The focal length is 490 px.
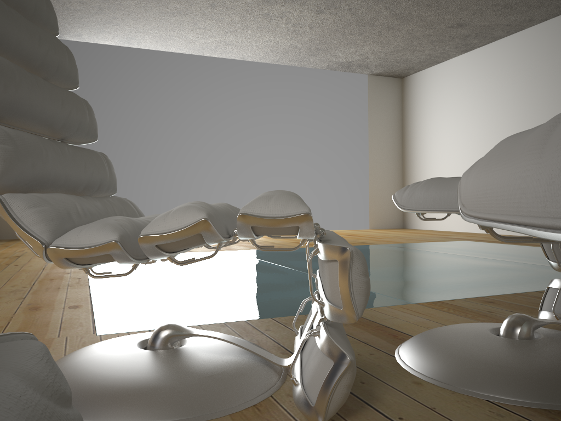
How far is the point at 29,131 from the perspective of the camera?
1.09 meters

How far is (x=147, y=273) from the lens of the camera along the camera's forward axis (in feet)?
8.78

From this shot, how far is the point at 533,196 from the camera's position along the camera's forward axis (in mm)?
287

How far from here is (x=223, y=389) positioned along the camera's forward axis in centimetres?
90

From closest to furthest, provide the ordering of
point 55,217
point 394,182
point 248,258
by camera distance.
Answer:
point 55,217
point 248,258
point 394,182

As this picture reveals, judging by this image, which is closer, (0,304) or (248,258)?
(0,304)

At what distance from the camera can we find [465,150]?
6645 millimetres

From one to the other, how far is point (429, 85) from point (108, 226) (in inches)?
283

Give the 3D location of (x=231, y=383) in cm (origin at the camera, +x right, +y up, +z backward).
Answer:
(-9, -36, -92)

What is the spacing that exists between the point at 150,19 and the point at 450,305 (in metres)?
4.78

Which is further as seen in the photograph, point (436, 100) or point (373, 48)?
point (436, 100)

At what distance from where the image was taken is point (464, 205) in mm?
553

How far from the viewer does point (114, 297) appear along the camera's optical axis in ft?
6.49

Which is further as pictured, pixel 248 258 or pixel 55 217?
pixel 248 258

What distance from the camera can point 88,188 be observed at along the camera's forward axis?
117 centimetres

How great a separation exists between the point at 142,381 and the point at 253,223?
1.22 feet

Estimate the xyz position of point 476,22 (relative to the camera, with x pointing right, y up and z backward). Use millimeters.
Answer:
(2240, 1974, -5539)

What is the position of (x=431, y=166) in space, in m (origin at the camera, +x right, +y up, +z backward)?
(2.27, 0.44, -7.27)

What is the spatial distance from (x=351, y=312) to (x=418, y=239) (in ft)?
15.3

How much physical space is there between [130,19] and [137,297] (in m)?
4.29

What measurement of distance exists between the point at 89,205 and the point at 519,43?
20.1 ft

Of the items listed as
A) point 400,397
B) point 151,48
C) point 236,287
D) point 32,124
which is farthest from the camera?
point 151,48

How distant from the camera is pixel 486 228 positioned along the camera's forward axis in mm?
481
